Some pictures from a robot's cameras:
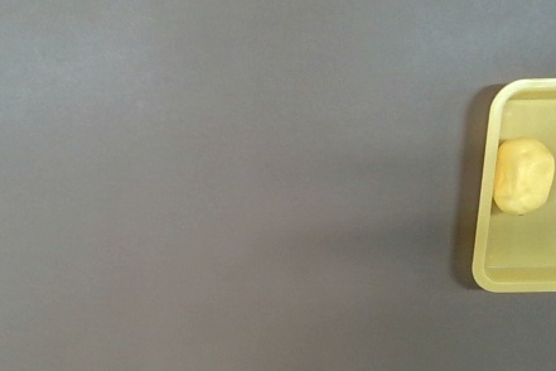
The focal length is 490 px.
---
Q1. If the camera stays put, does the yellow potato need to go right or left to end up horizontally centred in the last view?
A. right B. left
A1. B

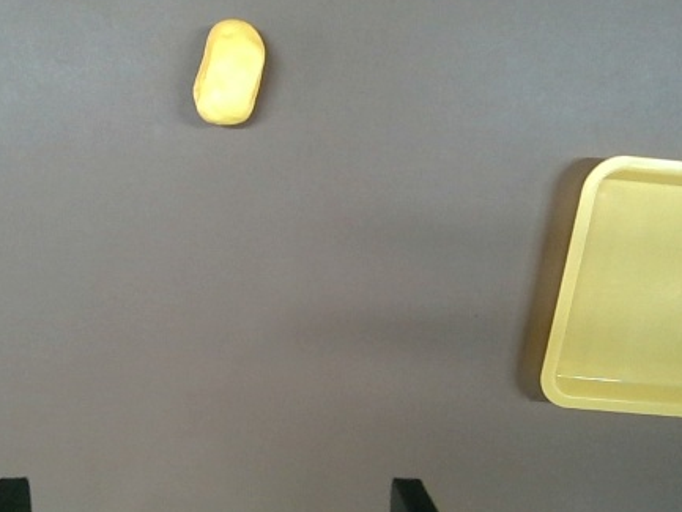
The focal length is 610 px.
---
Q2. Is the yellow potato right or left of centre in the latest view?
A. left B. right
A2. A

